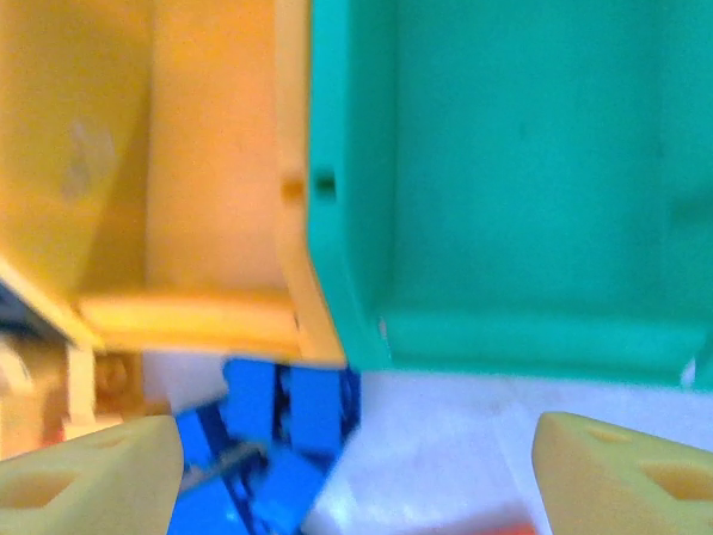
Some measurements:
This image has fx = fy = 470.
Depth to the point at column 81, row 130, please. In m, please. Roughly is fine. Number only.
0.19

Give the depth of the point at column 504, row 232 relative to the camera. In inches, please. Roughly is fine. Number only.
7

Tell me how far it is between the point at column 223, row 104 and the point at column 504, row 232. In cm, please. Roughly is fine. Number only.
14

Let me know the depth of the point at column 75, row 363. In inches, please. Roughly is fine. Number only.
8

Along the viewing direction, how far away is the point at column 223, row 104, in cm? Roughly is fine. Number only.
21

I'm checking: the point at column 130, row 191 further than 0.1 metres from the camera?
yes

